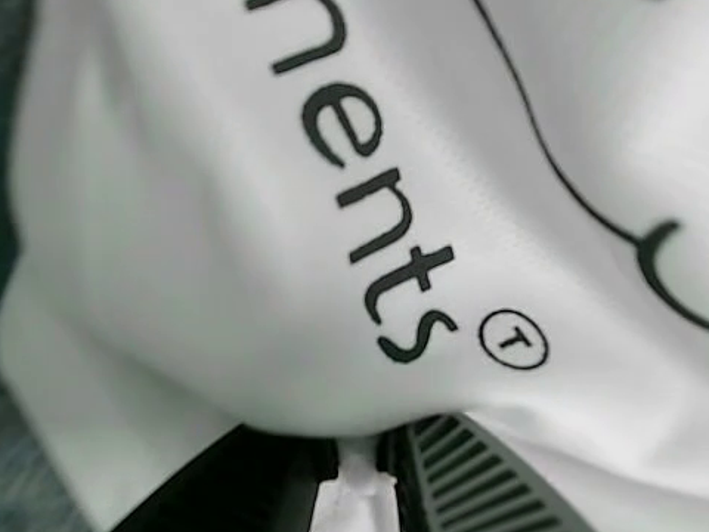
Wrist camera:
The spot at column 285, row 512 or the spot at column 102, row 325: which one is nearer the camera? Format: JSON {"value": "spot at column 285, row 512"}
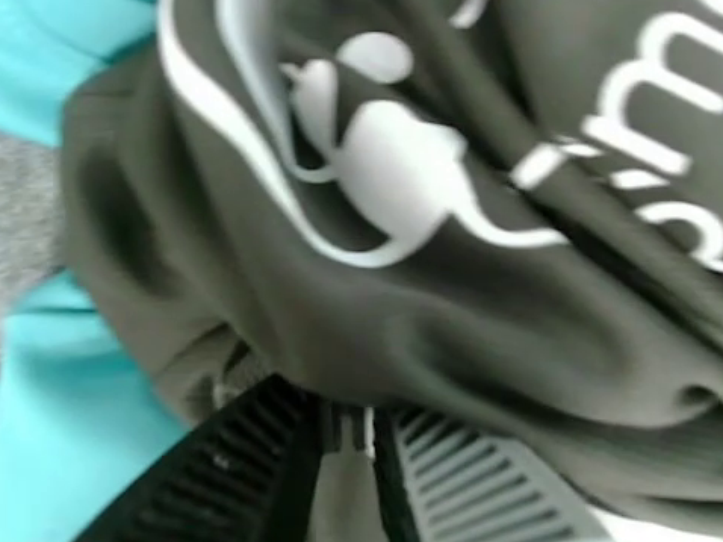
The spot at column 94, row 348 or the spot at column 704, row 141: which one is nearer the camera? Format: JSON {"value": "spot at column 704, row 141"}
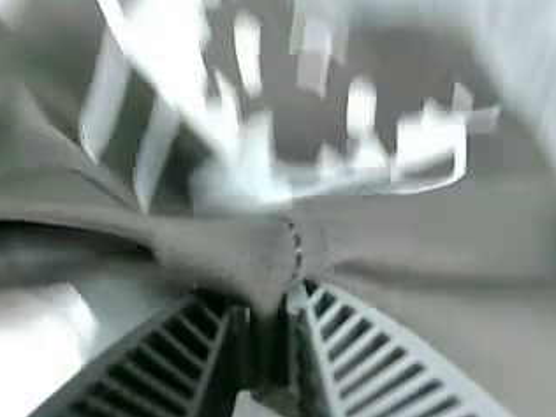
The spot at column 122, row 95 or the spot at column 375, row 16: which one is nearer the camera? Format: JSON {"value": "spot at column 122, row 95"}
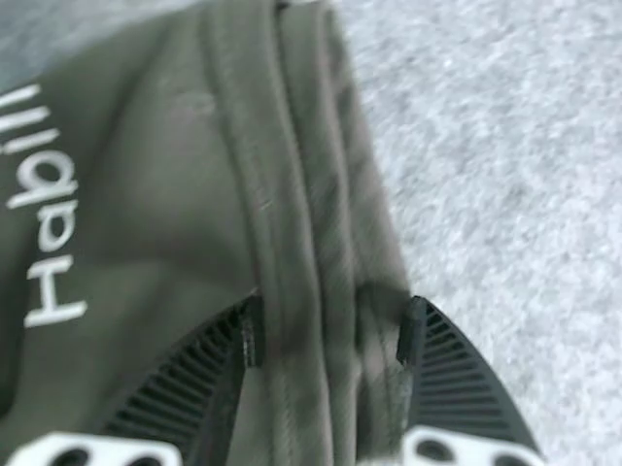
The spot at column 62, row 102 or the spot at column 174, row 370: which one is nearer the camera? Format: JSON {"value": "spot at column 174, row 370"}
